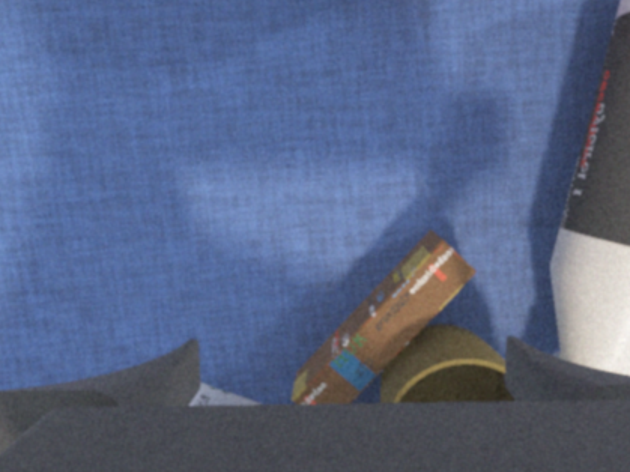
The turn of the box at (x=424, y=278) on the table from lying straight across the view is 48 deg.
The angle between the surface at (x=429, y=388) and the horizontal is 0 deg.
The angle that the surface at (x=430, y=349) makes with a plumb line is 3 deg.
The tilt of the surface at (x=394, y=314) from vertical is 90 deg.
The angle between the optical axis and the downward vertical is 9 deg.
